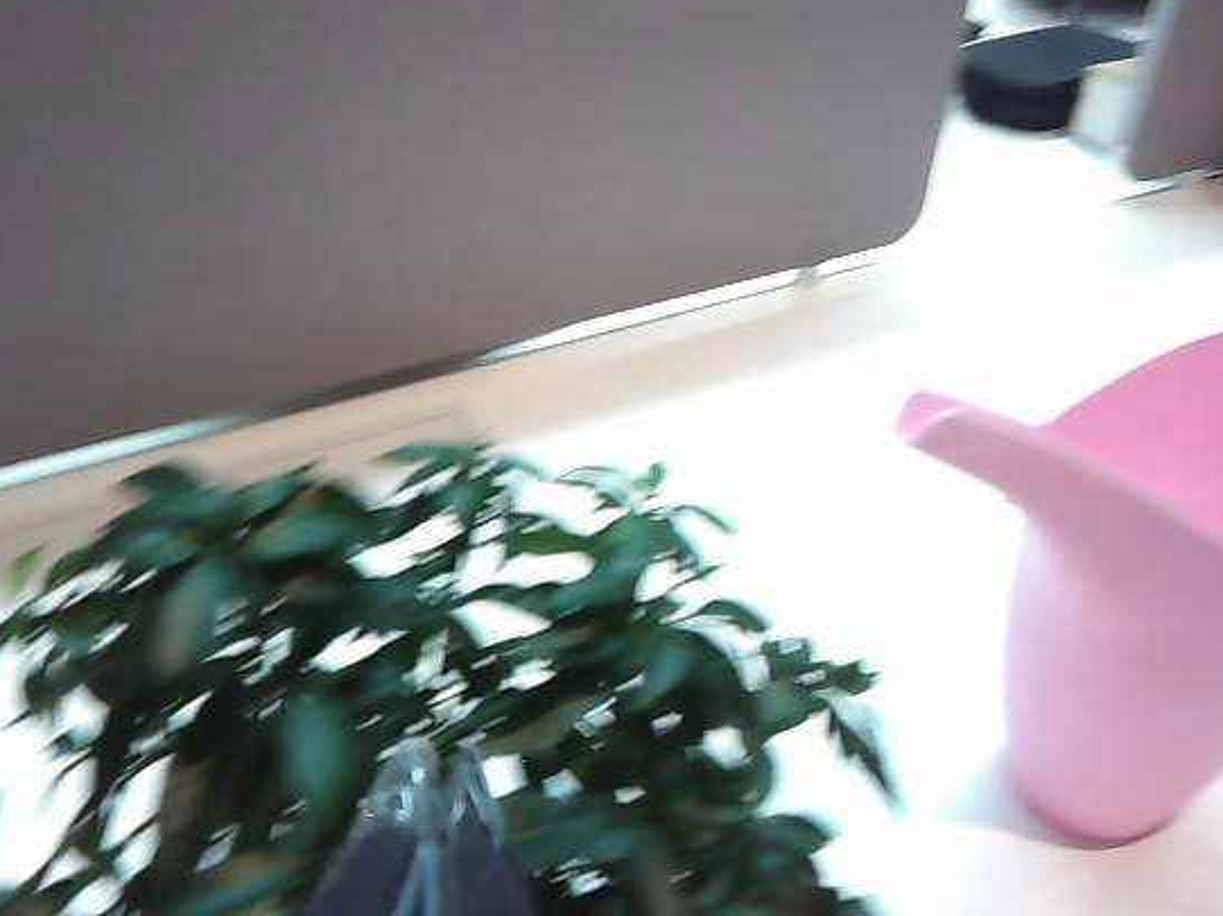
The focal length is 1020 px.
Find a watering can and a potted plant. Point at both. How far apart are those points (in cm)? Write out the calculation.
Watering can: at (1126, 605), depth ≈ 35.9 cm
Potted plant: at (539, 593), depth ≈ 21.4 cm
Difference in the image plane ≈ 20.7 cm
Depth difference = 35.9 - 21.4 = 14.5 cm
Total distance = √(difference in the image plane² + depth difference²) = √(20.7² + 14.5²) = 25.3 cm
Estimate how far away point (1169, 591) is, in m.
0.35
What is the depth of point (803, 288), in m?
0.86
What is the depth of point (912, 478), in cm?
66.6
